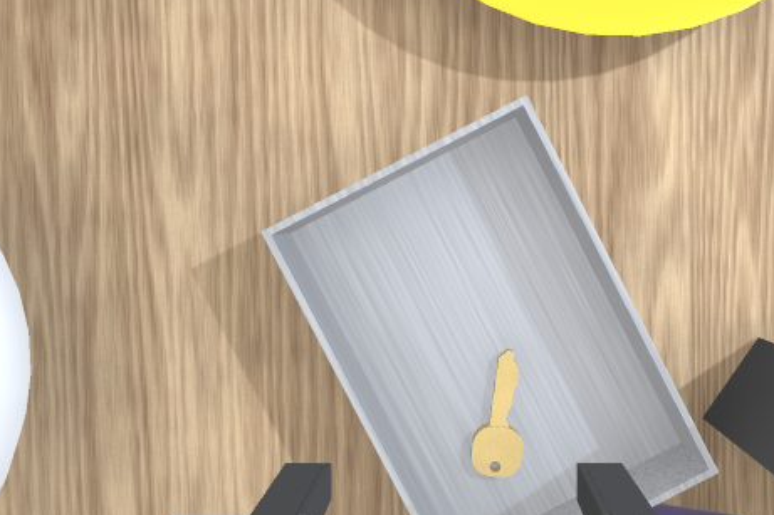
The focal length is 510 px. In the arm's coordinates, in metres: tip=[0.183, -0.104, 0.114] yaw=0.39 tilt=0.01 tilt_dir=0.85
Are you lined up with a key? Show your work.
Key: at (497, 430)
Spot straight below the gripper: (452, 396)
Error right in the picture ≈ 0.016 m
Error up in the picture ≈ -0.011 m
Picture right, in the arm's axes = (cos(yaw), sin(yaw)) = (cos(0.39), sin(0.39)) = (0.925, 0.380)
Picture up, in the arm's axes = (-sin(yaw), cos(yaw)) = (-0.380, 0.925)
Move = error right * picture right + error up * picture up = 0.016 * (0.925, 0.380) + (-0.011) * (-0.380, 0.925) = (0.019, -0.004) m
New position = tip + move = (0.183, -0.104) + (0.019, -0.004) = (0.202, -0.108) m
Length of the move = sqrt(0.019^2 + (-0.004)^2) = 0.019 m
Lined up (within 0.02 m)? 0.019 < 0.02, so yes
